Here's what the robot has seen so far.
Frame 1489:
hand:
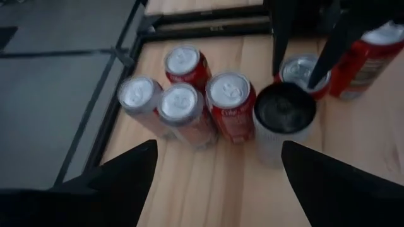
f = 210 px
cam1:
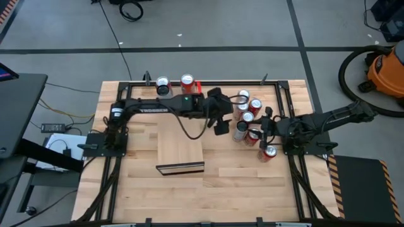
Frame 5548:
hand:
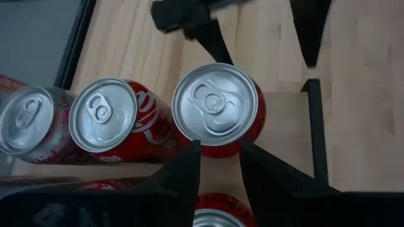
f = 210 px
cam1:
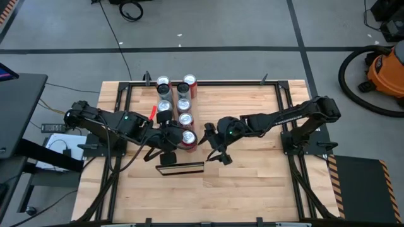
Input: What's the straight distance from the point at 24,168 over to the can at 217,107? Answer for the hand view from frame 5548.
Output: 0.326 meters
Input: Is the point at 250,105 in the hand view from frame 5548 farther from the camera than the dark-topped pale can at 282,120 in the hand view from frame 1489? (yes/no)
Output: no
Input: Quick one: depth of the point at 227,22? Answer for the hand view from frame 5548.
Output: 0.445 meters
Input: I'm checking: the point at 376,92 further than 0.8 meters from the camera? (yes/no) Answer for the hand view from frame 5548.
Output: no
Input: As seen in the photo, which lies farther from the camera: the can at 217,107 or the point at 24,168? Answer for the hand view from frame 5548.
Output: the point at 24,168
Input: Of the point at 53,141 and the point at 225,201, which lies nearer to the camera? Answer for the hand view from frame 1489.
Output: the point at 225,201
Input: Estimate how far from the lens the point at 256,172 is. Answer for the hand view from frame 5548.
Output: 0.082 meters
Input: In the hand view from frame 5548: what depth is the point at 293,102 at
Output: 0.231 meters
